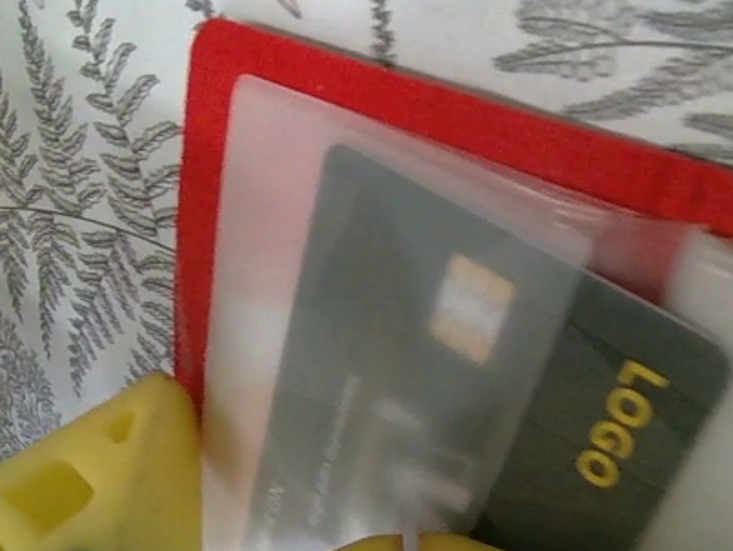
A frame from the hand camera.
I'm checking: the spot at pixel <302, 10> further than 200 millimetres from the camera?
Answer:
no
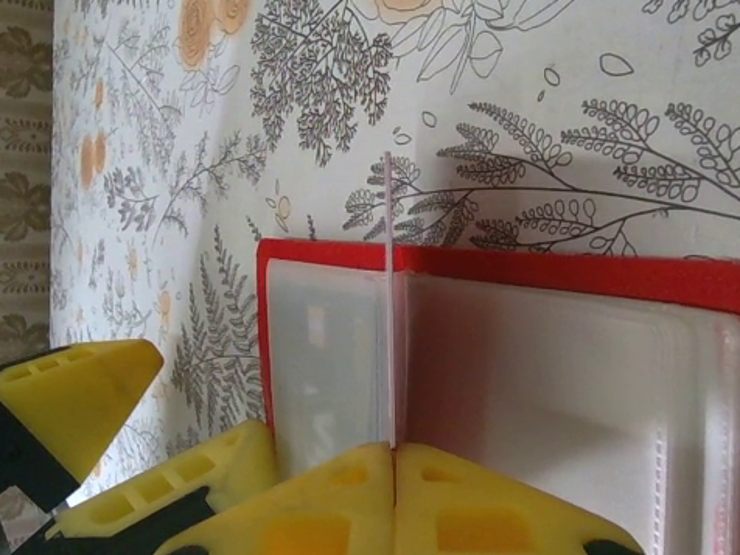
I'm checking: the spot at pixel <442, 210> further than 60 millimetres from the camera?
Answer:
yes
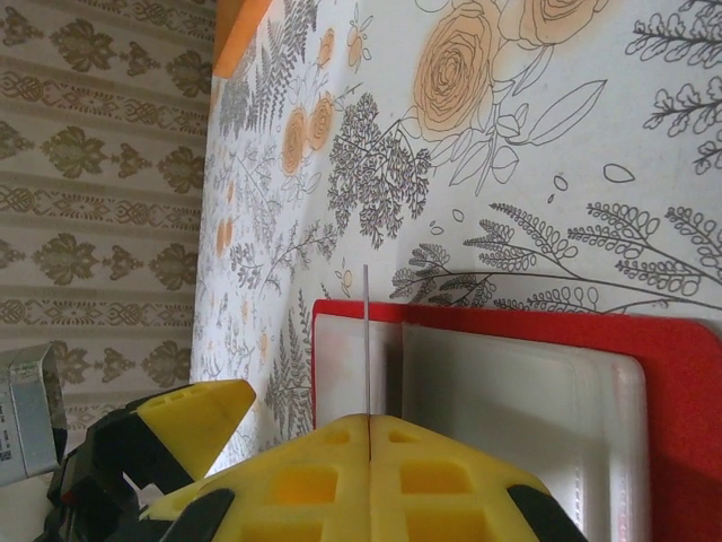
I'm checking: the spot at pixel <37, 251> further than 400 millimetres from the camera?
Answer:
yes
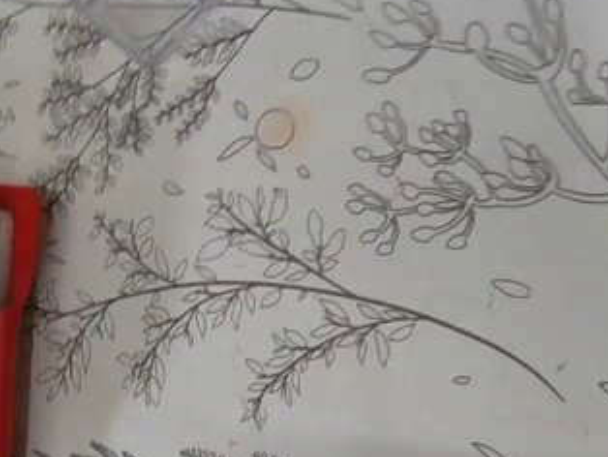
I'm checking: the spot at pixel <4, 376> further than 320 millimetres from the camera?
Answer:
no
